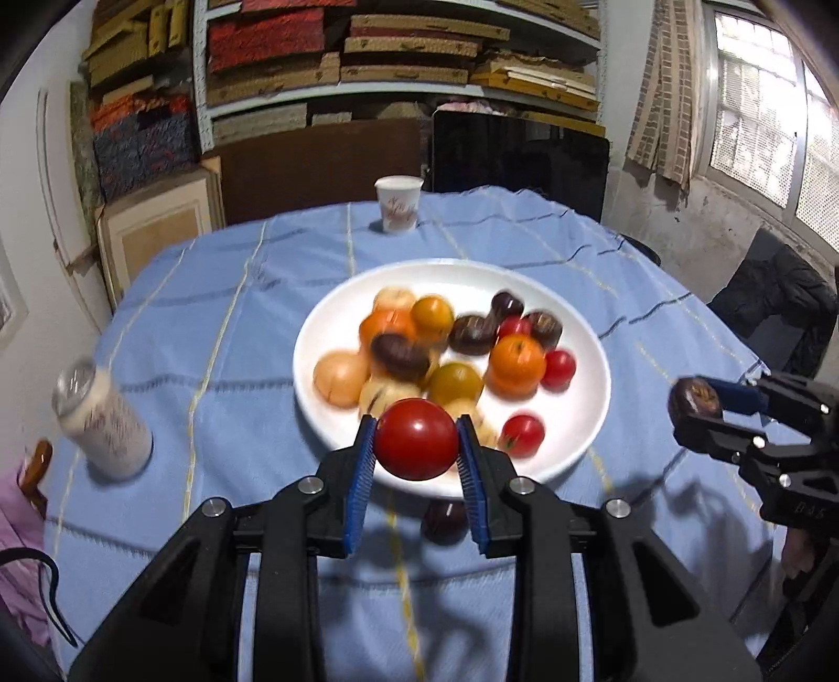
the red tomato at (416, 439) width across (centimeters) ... 3
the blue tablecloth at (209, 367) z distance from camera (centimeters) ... 27
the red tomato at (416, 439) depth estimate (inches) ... 4
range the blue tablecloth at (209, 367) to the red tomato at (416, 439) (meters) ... 0.26
